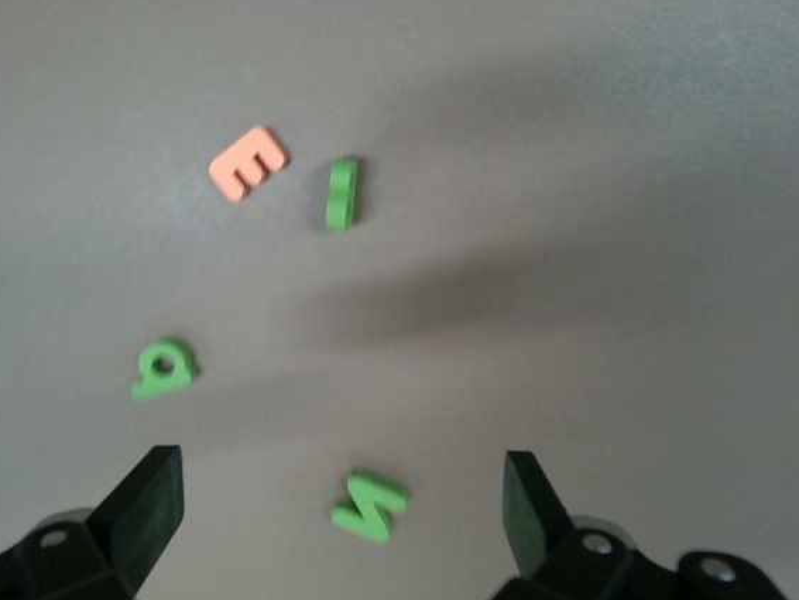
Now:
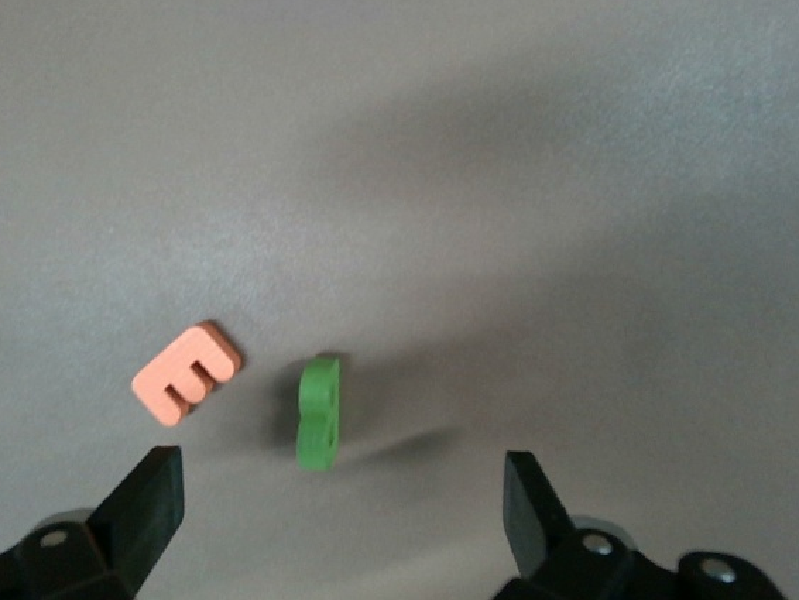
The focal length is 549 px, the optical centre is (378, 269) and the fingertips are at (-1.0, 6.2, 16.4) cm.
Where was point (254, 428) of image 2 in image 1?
[293, 210]
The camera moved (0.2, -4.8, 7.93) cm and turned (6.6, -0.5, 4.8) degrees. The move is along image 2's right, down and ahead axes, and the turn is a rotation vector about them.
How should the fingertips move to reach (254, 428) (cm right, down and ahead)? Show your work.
Match in image 1: (293, 210)
Lens distortion: small
With the camera's turn undone = (293, 210) rotated by (-6.6, 0.5, -4.8) degrees = (296, 280)
Disparity in y = 280 - 428 = -148 px
Pixels from centre = 280 - 269 = 11 px
Depth = (focal length · move down - pixels from centre · move ahead) / disparity = (549 · (-4.8) - 11 · 7.93) / (-148) = (-2635.2 - 87.23) / (-148) = -2722.43 / (-148) = 18.4 cm
Right of the camera = (x - centre x) · depth / focal length = (254 - 378) · 18.4 / 549 = -4.2 cm
Down from the camera = (y - centre y) · depth / focal length = (428 - 269) · 18.4 / 549 = 5.3 cm
From the fingertips = (right, down, depth) - fingertips = (-4.2, 5.3, 18.4) - (-1.0, 6.2, 16.4) = (-3.2, -0.9, 2.0) cm
Between the fingers? no
